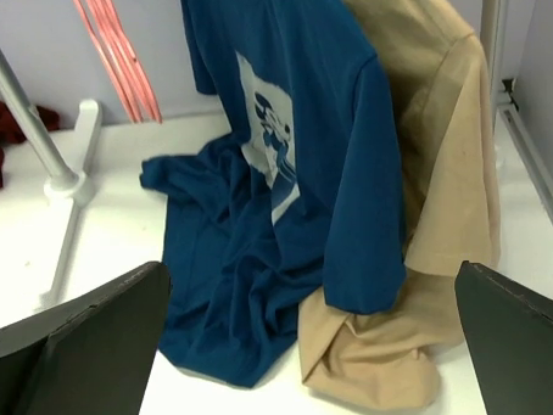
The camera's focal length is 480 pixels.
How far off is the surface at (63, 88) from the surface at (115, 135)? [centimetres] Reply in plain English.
Somewhere around 11.1 cm.
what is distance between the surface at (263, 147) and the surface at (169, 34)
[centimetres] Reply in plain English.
Best guess: 22.6 cm.
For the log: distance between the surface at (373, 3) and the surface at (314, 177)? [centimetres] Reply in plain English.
16.7 cm
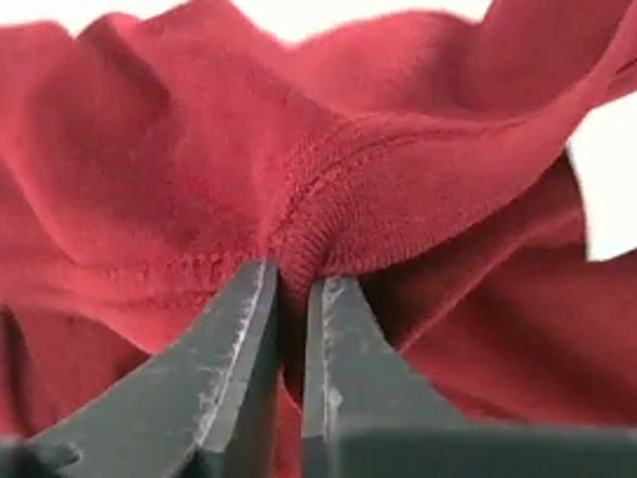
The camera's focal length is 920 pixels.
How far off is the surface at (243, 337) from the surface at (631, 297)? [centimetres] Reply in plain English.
Somewhere around 18.1 cm.
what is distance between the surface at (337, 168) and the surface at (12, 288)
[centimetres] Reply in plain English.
Best guess: 15.3 cm.
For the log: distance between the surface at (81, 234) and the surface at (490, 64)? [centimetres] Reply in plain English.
12.1 cm
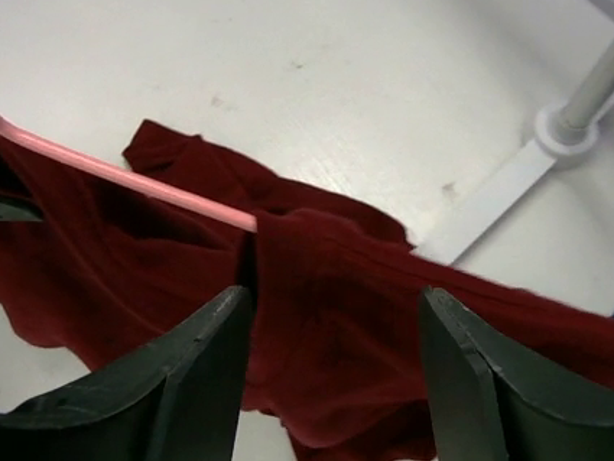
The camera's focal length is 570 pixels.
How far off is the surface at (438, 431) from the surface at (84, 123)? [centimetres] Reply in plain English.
Somewhere around 51.3 cm.
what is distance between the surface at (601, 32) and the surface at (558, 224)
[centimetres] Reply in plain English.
Best guess: 22.2 cm.
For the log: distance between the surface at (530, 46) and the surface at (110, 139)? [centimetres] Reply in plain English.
42.0 cm
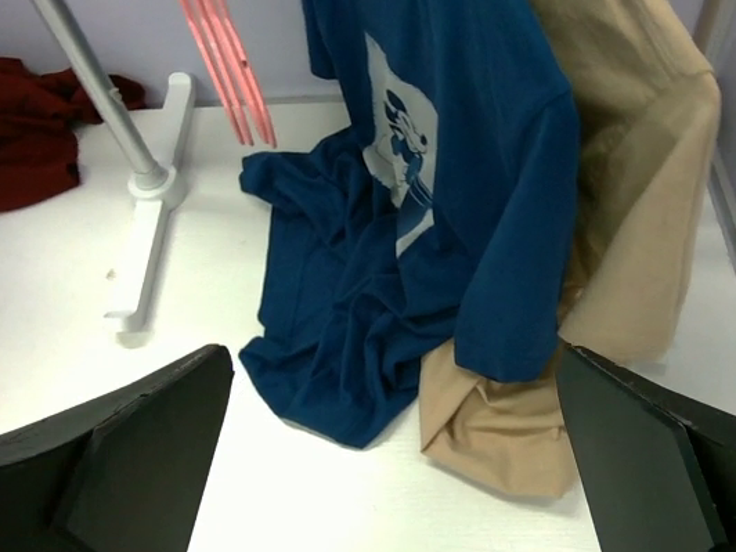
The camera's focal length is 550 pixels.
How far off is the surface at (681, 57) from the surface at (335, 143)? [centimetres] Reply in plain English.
Somewhere around 41.6 cm.
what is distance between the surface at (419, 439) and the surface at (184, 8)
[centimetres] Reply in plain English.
Best guess: 34.7 cm.
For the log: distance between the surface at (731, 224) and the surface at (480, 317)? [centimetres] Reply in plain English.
34.2 cm
